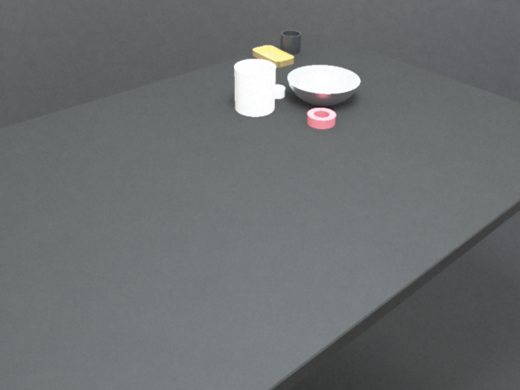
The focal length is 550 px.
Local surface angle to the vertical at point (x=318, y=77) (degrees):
37 degrees
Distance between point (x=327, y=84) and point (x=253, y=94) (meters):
0.220 meters
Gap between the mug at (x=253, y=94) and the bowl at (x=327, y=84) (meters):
0.035 meters
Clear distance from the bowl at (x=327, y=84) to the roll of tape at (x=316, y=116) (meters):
0.017 meters
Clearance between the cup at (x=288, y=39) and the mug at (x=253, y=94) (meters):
0.261 meters
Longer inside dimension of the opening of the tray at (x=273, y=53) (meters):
0.098 meters
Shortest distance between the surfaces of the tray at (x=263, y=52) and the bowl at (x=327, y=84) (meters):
0.131 meters
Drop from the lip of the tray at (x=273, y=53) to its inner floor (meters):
0.008 meters
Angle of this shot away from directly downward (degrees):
55 degrees
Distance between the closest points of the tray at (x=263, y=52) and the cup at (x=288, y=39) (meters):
0.015 meters
